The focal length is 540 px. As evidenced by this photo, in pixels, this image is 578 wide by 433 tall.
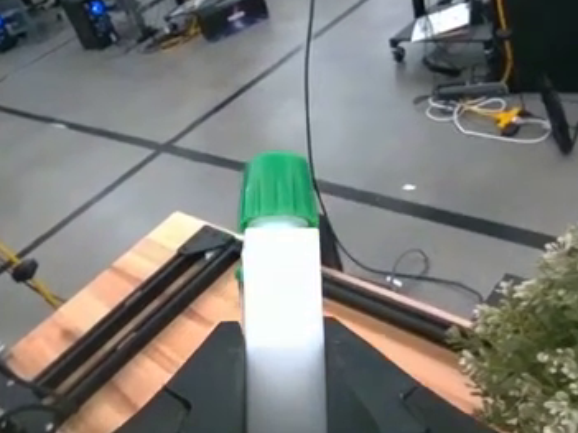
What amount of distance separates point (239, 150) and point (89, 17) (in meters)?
3.17

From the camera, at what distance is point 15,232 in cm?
279.8

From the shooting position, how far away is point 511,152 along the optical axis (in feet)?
7.23

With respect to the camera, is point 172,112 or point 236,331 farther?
point 172,112

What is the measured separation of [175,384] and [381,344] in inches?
19.80

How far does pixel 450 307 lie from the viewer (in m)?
1.67

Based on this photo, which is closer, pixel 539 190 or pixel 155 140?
pixel 539 190

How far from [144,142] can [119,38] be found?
2.54 meters

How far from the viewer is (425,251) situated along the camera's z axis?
1.89 meters

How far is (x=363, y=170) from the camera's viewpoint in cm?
238.5

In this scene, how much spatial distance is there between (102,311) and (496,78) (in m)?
2.30

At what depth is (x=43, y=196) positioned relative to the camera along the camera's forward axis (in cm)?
304.2

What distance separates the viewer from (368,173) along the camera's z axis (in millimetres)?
2356

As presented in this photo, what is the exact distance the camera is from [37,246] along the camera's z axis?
8.603ft

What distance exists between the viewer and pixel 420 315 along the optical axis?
555 millimetres

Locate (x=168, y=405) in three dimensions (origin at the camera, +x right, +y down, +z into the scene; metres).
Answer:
(-0.015, 0.024, 0.066)

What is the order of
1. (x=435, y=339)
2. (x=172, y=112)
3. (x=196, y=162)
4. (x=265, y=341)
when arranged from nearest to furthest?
(x=265, y=341) → (x=435, y=339) → (x=196, y=162) → (x=172, y=112)

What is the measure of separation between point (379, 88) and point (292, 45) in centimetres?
110.2

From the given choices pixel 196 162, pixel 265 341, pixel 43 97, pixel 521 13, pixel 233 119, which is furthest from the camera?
pixel 43 97

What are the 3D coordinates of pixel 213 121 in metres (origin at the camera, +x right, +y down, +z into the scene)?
(-0.461, -0.567, 3.210)

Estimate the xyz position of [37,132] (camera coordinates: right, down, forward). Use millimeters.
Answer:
(-1922, -644, 3915)

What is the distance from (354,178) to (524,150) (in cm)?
64.7

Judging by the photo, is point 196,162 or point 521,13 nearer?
point 521,13
